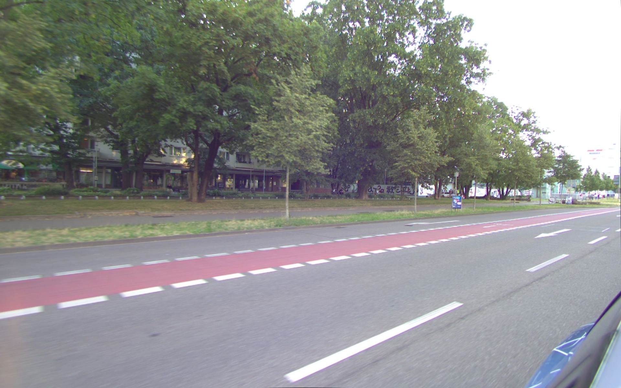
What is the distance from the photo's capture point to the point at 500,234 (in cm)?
1180

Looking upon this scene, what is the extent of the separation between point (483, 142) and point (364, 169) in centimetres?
1012

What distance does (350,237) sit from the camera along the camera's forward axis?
34.4 ft

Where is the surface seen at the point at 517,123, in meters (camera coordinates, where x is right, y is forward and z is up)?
(31.09, 47.25, 9.55)

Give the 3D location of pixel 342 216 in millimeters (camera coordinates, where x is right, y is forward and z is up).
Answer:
(1984, 17656, -1383)

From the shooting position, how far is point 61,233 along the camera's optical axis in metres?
9.61

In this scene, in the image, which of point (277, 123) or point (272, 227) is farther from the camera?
point (277, 123)

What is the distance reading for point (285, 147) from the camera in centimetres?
1404

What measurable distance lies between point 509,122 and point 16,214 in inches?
1968

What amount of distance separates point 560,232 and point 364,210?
11.3 m

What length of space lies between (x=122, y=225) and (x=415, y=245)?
9.79m

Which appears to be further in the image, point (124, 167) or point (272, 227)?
point (124, 167)

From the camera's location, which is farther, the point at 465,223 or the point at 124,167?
the point at 124,167

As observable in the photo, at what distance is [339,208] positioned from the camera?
22449 millimetres

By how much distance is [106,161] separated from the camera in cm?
4468

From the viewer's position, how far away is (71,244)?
8.30 m

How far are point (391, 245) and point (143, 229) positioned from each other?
7.93 m

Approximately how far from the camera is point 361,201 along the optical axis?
26.2m

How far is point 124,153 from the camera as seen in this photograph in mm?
39348

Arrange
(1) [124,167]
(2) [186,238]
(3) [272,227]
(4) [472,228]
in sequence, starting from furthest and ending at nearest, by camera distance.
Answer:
1. (1) [124,167]
2. (4) [472,228]
3. (3) [272,227]
4. (2) [186,238]

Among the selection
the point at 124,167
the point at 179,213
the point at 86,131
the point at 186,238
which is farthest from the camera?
the point at 124,167

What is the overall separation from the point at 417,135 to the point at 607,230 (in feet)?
33.3

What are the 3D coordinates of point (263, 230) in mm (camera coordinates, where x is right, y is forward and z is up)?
(-1605, 11942, -1421)
